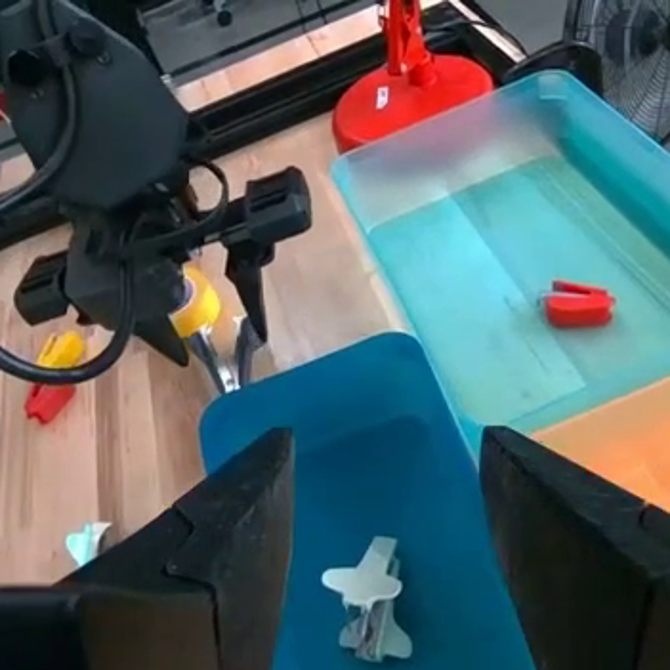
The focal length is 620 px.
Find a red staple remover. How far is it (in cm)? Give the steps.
Location: (579, 304)
Edge pixels: (544, 304), (613, 304)
Size in the image = 613 - 544 = 69 px
Actual size ~ 3.9 cm
Distance = focal length * actual size / size in the image = 620 * 3.9 / 69 = 35.0 cm
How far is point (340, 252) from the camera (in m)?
0.49
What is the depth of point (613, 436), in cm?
29.6
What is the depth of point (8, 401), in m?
0.49
